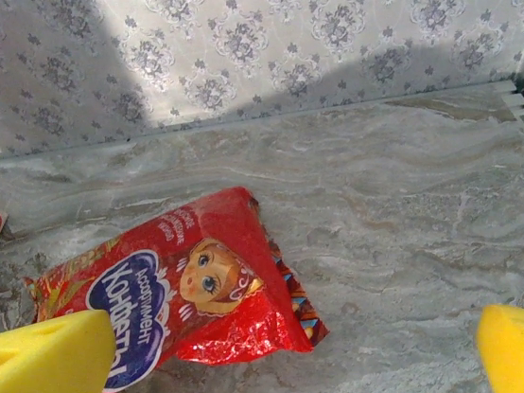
The lateral shift required before the jaws line up with the large red packet located at (193, 284) is 2.7 inches left.
The large red packet located at (193, 284) lies ahead of the gripper tips, along the gripper axis, by 5.0 inches.
